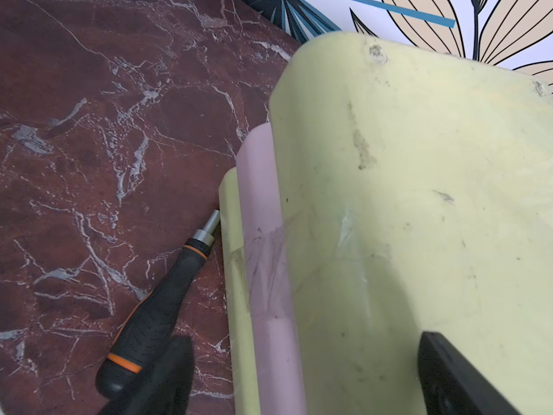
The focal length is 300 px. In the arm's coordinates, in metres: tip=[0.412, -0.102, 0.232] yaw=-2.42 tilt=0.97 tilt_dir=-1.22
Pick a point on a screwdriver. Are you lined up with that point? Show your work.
Screwdriver: at (142, 338)
Going straight down, the gripper lands at: (191, 325)
Gap right in the picture: about -0.040 m
Gap up in the picture: about -0.008 m
Picture right, in the arm's axes = (cos(yaw), sin(yaw)) = (cos(-2.42), sin(-2.42)) = (-0.751, -0.661)
Picture up, in the arm's axes = (-sin(yaw), cos(yaw)) = (0.661, -0.751)
Move = gap right * picture right + gap up * picture up = -0.040 * (-0.751, -0.661) + (-0.008) * (0.661, -0.751) = (0.025, 0.032) m
Target = tip + move = (0.412, -0.102) + (0.025, 0.032) = (0.437, -0.070) m
Length of the move = sqrt(0.025^2 + 0.032^2) = 0.041 m
Lined up (within 0.02 m)? 0.041 >= 0.02, so no
